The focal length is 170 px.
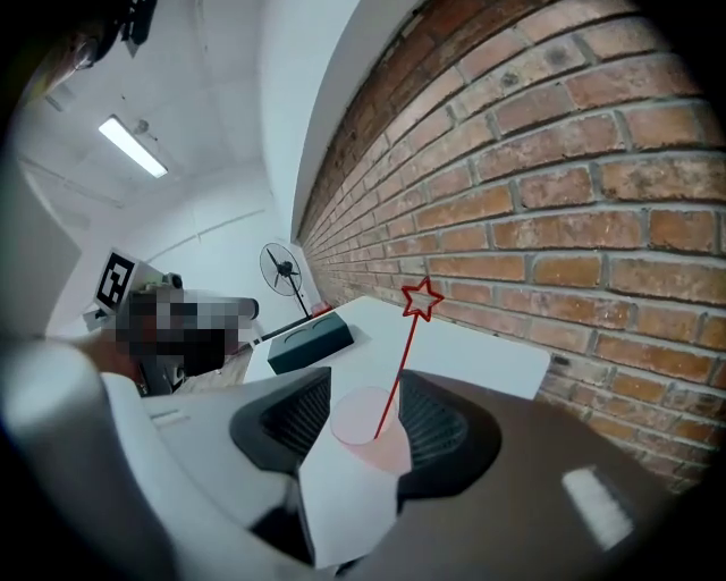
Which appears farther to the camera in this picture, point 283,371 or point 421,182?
point 283,371

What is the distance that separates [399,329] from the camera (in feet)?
1.595

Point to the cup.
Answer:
[371, 439]

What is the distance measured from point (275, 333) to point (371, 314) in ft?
8.857

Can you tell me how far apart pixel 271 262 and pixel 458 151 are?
8.033 feet

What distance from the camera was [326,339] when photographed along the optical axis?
1.497 feet

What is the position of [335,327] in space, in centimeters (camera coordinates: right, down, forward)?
(-9.0, 11.7, 47.5)

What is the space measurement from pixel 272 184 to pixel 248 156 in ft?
3.370

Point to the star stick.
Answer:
(399, 368)

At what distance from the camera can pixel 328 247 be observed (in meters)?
1.228

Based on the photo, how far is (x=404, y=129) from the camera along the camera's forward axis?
30.5 centimetres

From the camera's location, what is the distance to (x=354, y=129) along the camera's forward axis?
1.439 feet

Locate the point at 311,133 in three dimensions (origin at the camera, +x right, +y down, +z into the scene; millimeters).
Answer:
(-182, -503, 436)

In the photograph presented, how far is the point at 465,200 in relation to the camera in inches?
10.69

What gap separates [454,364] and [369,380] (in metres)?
0.176

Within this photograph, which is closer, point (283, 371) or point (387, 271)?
point (283, 371)

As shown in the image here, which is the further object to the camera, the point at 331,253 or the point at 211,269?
the point at 211,269

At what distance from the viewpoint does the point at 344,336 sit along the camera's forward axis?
0.478 metres

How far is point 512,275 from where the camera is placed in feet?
0.807
